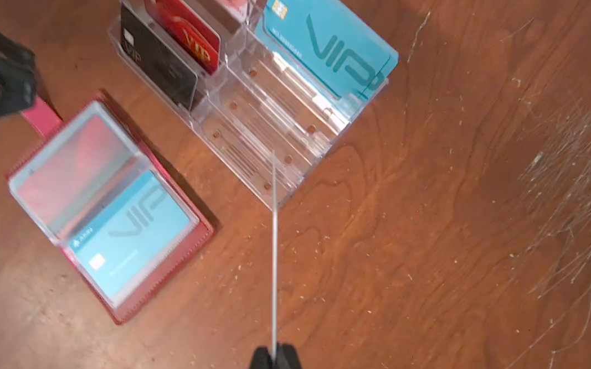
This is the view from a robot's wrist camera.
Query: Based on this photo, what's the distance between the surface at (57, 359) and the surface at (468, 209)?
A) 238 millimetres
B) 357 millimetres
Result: B) 357 millimetres
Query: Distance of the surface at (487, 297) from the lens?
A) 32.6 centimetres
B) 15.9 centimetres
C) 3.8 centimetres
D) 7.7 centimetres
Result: A) 32.6 centimetres
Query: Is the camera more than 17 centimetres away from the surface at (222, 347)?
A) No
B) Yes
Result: B) Yes
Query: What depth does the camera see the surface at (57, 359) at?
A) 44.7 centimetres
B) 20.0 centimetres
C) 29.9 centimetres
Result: C) 29.9 centimetres
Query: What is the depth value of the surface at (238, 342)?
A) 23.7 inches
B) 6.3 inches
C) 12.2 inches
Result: C) 12.2 inches
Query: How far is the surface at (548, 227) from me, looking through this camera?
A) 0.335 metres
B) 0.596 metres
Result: A) 0.335 metres
